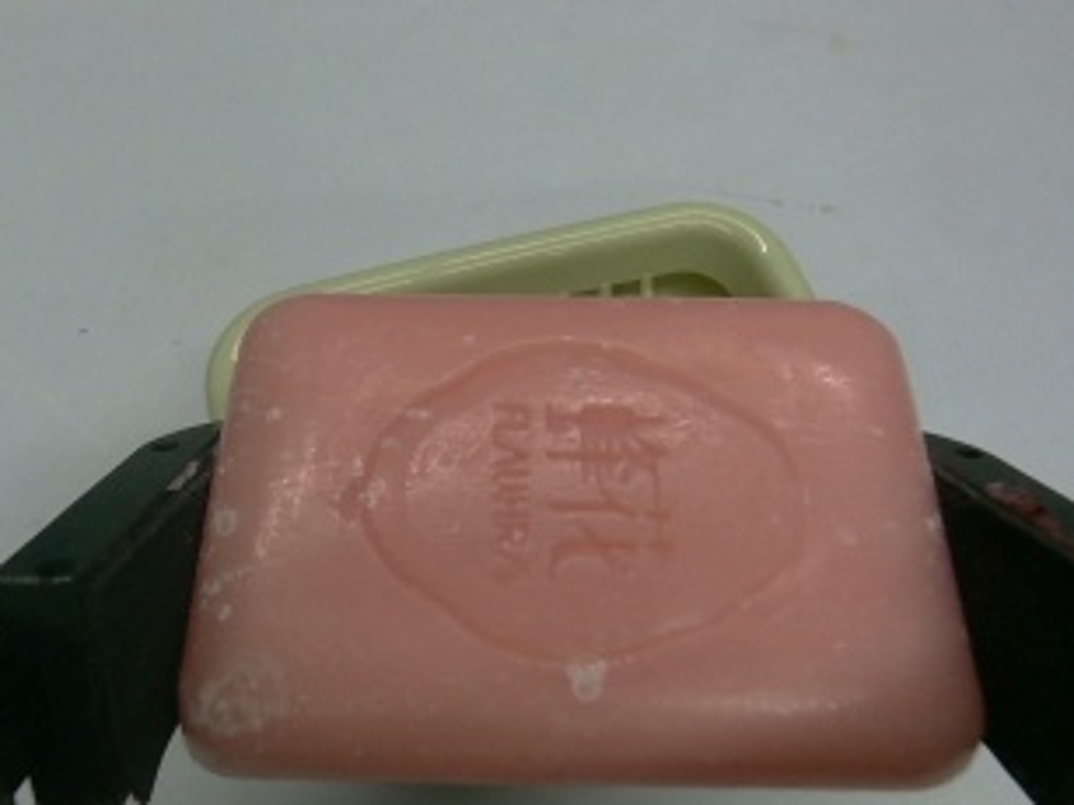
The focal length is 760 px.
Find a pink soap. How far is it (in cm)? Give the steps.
Pixel: (575, 568)
Opposite edges: (209, 536), (944, 545)
Size in the image = √((944 - 209)² + (545 - 536)²) = 735 px
Actual size ≈ 6.6 cm
Depth = focal length × actual size / size in the image = 760 × 6.6 / 735 = 6.8 cm
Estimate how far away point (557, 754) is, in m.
0.060
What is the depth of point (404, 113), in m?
0.219
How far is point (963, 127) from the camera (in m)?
0.220
